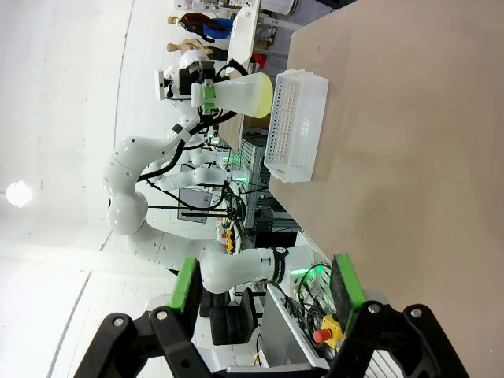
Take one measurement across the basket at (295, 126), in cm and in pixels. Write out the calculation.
Real size: about 27.6 cm
Edges: (288, 182), (304, 70)
Size in pixels = sqrt((304 - 288)^2 + (182 - 70)^2) = 113 px
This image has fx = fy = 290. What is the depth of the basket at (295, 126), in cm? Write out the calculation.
Depth = focal length * real size / size in pixels = 290 * 27.6 / 113 = 70.8 cm
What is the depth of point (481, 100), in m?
0.261
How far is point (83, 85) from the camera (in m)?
3.289
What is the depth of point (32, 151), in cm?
333.4
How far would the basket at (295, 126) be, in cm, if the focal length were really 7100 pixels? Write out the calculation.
Depth = focal length * real size / size in pixels = 7100 * 27.6 / 113 = 1734.2 cm
